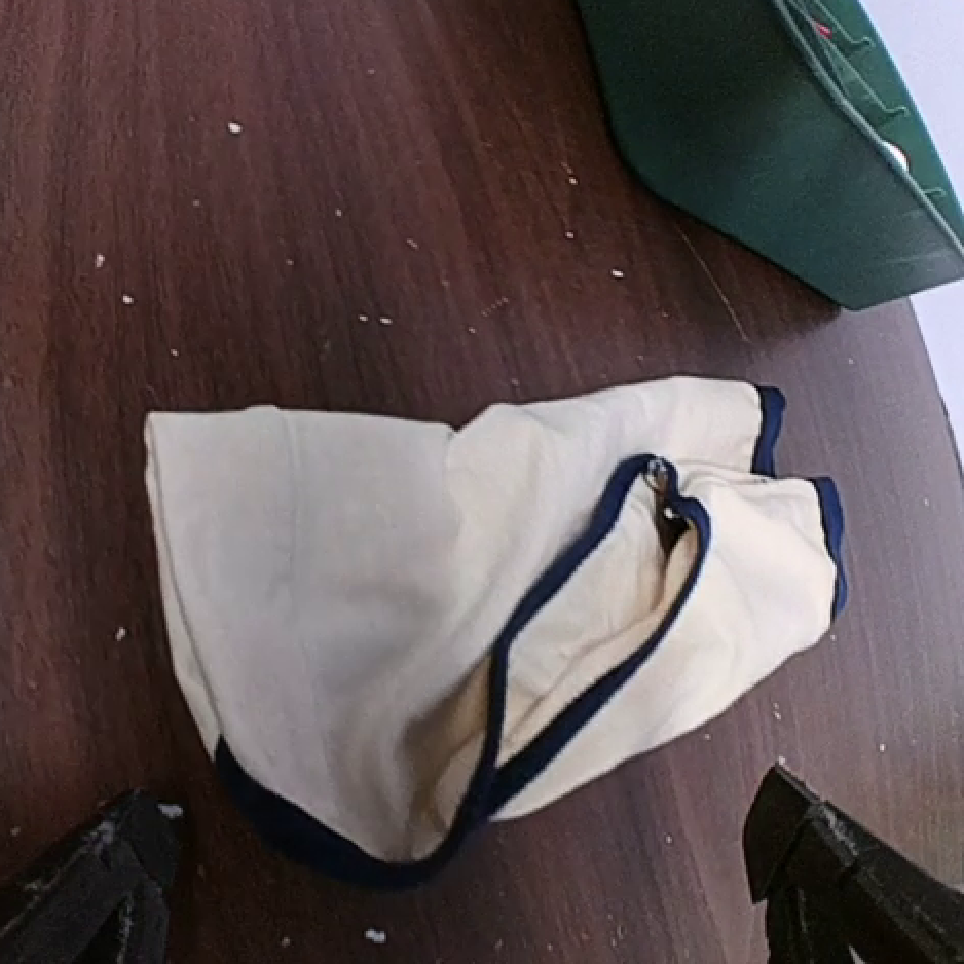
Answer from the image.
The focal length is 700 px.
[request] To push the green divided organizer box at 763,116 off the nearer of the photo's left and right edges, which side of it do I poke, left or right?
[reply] left
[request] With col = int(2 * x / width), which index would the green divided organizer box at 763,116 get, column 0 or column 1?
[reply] column 1
